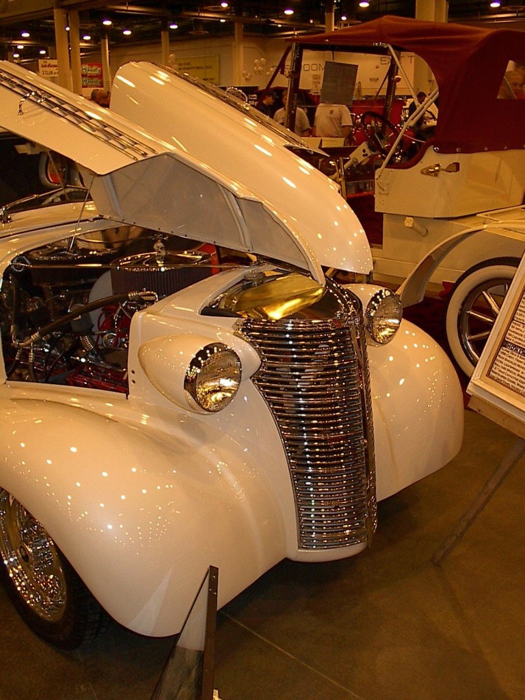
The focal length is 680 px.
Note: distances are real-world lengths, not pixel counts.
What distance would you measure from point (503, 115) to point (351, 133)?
10.7ft

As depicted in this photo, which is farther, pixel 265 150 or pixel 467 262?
pixel 467 262

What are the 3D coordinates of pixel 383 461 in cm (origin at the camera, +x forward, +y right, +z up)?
(267, 47, -44)

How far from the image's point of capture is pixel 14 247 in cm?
302

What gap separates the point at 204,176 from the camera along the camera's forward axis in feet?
8.25

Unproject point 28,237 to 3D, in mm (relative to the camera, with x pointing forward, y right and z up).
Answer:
(3156, -1080, 519)

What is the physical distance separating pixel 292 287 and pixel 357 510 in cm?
86

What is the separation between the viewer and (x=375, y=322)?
9.21 feet

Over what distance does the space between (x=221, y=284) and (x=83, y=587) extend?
119 cm

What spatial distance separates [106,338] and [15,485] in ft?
2.77

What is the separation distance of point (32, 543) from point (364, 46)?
539cm

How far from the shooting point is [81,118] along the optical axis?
8.18 ft

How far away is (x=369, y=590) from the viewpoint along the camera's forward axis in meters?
2.65

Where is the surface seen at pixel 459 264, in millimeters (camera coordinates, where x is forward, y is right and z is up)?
(4789, 1381, 596)

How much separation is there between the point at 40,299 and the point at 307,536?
159 cm

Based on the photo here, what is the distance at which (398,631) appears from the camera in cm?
244

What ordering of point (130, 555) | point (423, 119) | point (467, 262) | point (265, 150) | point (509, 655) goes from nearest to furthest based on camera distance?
point (130, 555) → point (509, 655) → point (265, 150) → point (467, 262) → point (423, 119)

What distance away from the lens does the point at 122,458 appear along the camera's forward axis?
84.4 inches

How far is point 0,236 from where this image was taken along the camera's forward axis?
3217mm

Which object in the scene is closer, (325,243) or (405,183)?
(325,243)

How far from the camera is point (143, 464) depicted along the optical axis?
2.14 m

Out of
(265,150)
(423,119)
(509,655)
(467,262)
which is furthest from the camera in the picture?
(423,119)
